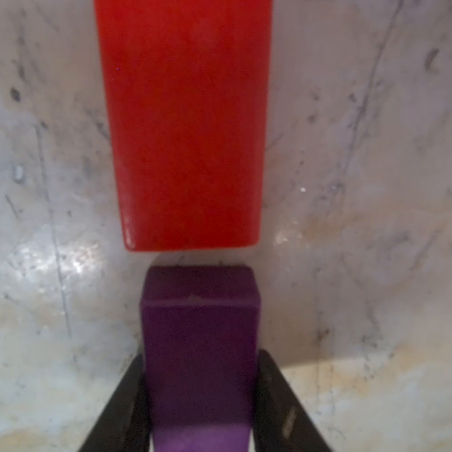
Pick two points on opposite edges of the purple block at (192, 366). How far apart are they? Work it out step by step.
Real size ≈ 3.0 cm
Endpoints: (144, 366), (256, 366)
Apparent size = 256 − 144 = 112 px
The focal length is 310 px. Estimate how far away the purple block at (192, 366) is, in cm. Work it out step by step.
Depth = focal length × real size / apparent size = 310 × 3.0 / 112 = 8.3 cm
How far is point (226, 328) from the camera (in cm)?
8.0
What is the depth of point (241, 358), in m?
0.083
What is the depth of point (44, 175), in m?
0.076
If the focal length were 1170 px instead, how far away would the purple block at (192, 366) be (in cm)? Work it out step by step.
Depth = focal length × real size / apparent size = 1170 × 3.0 / 112 = 31.3 cm
